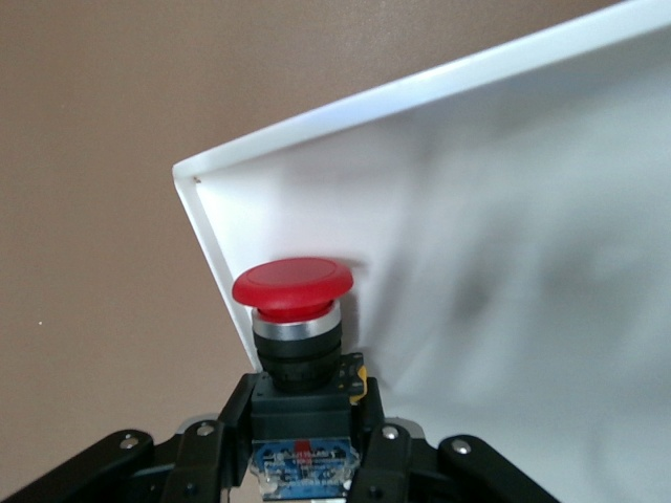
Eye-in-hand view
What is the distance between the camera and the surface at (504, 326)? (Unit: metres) Estimated at 0.180 m.
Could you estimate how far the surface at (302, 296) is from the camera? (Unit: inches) It's roughly 4.8 in from the lens.
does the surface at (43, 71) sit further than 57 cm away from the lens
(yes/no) no
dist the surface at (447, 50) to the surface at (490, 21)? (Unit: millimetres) I get 27 mm.
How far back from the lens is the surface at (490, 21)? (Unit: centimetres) Looks like 23.0 cm.
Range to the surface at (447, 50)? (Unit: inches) Approximately 9.4 in.
